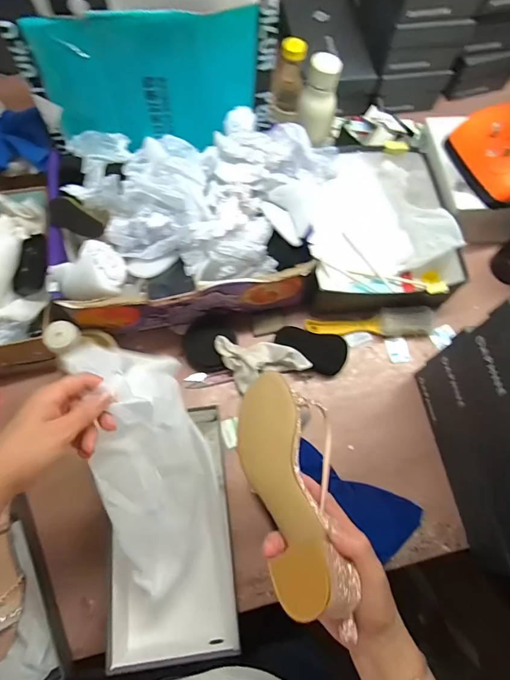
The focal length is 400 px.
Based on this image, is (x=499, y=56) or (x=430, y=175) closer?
(x=430, y=175)

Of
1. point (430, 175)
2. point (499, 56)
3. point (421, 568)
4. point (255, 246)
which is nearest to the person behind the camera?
point (255, 246)

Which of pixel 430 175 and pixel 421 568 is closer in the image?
pixel 430 175

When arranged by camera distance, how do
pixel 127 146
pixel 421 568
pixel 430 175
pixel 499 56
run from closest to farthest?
pixel 127 146, pixel 430 175, pixel 499 56, pixel 421 568

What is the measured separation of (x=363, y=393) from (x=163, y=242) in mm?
407

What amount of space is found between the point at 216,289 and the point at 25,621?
1.682 feet

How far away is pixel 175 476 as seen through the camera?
1.626 ft

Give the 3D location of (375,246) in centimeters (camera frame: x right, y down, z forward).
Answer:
(23.1, -17.9, 77.0)

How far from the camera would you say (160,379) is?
17.98 inches

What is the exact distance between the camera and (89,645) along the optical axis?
0.551 metres

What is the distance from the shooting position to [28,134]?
66.5 cm

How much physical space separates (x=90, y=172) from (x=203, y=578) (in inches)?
24.93

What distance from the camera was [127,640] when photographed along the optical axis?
0.543 m

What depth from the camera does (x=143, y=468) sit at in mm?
471

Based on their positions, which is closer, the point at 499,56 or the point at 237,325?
the point at 237,325

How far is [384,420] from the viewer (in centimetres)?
65.8

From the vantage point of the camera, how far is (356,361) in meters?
0.706

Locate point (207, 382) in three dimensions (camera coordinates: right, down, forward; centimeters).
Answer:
(-8.0, 7.1, 68.3)

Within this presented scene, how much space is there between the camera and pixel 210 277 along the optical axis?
2.019 feet

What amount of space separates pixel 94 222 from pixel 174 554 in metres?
0.517

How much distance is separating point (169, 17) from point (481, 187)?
0.558m

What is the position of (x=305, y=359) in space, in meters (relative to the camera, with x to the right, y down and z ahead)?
(0.083, 0.031, 0.662)

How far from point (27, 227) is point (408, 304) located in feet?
2.181
